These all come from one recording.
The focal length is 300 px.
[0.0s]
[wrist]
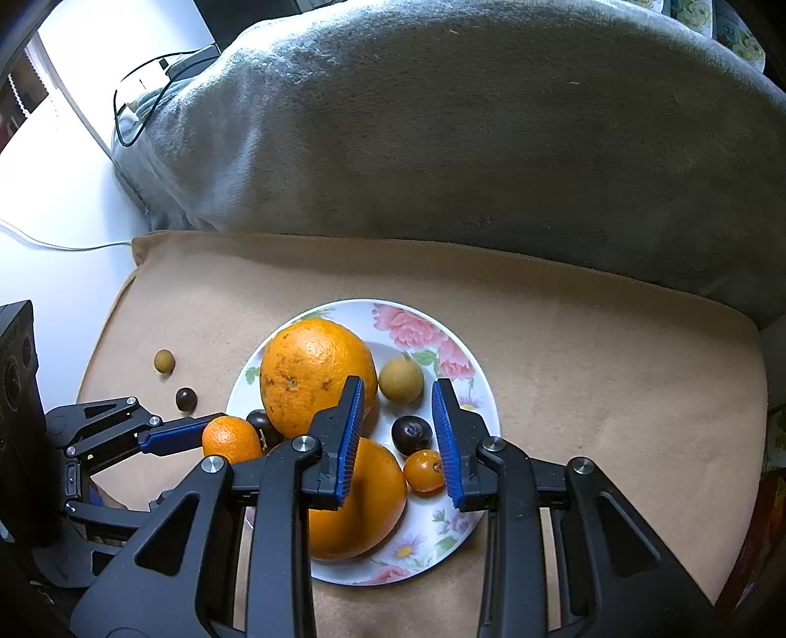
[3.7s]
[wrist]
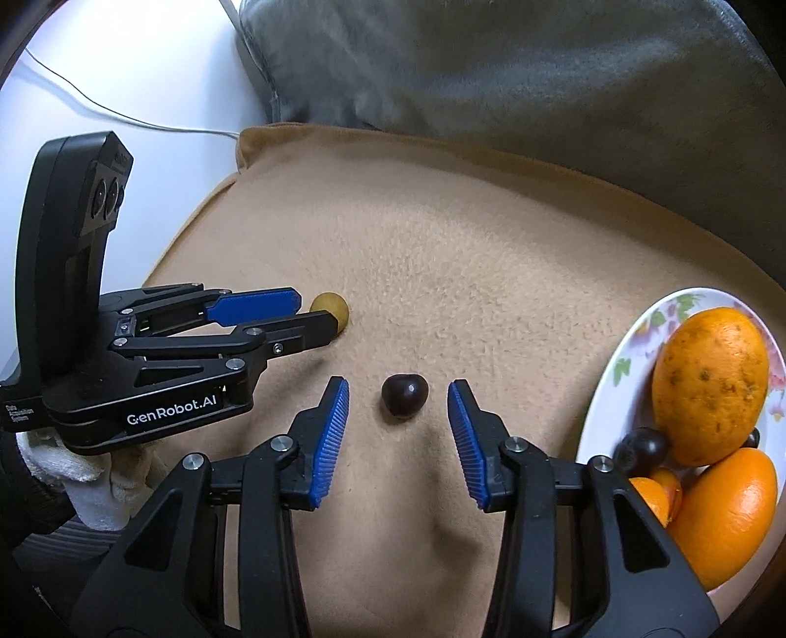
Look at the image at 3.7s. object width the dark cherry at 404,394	2 cm.
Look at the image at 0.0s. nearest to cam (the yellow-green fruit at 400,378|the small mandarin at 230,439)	The small mandarin.
